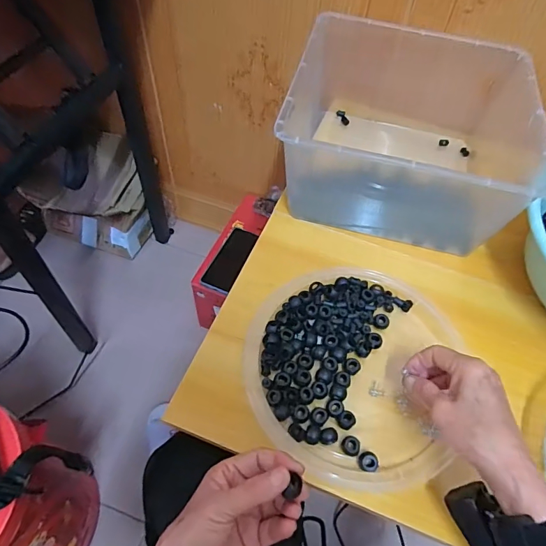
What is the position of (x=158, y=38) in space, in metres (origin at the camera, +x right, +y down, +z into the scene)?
(-0.210, -0.429, 0.766)

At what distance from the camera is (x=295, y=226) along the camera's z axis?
1.790 feet

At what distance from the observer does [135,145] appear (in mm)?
906

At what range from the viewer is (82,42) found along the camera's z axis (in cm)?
65.9

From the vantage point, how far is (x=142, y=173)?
0.969 metres

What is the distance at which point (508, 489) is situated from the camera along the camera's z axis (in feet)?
0.953

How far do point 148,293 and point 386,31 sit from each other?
2.516 feet

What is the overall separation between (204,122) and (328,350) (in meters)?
0.630

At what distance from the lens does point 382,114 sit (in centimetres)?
67.5

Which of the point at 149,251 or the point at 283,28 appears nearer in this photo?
the point at 283,28

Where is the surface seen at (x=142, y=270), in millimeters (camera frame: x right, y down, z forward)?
(-334, -6, 1076)

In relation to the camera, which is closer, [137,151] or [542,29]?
[542,29]

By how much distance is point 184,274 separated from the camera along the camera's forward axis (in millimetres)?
1091

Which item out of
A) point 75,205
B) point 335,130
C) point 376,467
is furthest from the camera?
point 75,205

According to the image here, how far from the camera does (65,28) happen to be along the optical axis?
0.640m

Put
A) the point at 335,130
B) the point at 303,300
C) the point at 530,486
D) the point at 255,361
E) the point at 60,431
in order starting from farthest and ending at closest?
the point at 60,431
the point at 335,130
the point at 303,300
the point at 255,361
the point at 530,486

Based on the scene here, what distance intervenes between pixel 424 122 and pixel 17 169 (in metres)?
0.633

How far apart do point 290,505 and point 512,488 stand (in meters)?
0.156

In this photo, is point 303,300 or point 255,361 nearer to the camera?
point 255,361

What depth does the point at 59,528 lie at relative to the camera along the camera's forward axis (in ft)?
2.050

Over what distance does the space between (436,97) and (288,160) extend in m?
0.309

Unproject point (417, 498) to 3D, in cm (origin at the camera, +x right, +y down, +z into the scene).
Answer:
(12.7, 19.8, 36.7)

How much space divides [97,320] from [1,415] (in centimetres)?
44.7
